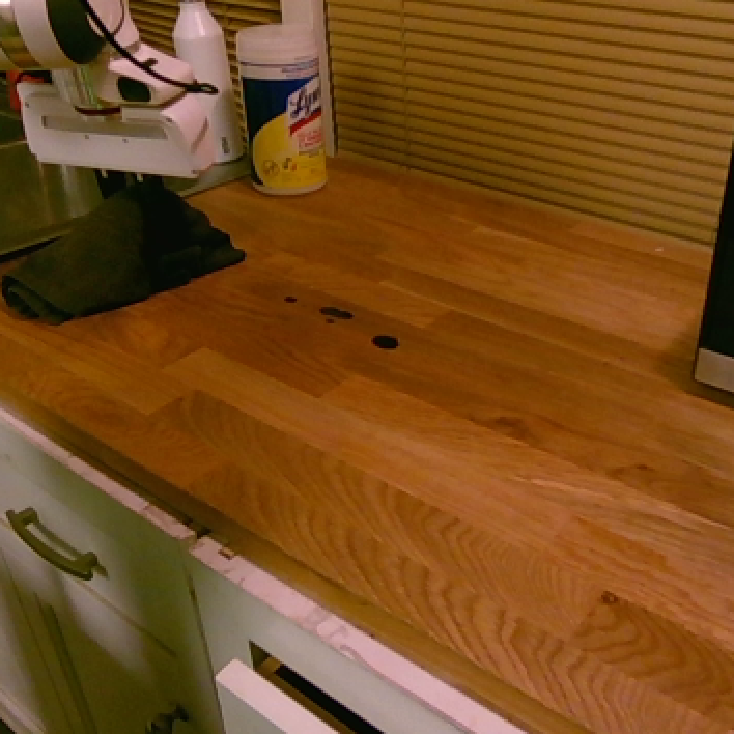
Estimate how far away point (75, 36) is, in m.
0.650
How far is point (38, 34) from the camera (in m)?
0.639
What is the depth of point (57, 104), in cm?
80.4
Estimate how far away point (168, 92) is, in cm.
75.5
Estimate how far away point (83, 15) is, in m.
0.648
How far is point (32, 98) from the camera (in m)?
0.809
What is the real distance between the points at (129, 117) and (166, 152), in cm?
4.6
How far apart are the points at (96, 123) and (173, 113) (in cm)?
9.9
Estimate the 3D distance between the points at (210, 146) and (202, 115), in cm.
3.0
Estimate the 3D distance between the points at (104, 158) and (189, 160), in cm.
10.0
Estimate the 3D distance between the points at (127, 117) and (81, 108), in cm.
4.5
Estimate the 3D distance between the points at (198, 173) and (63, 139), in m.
0.150
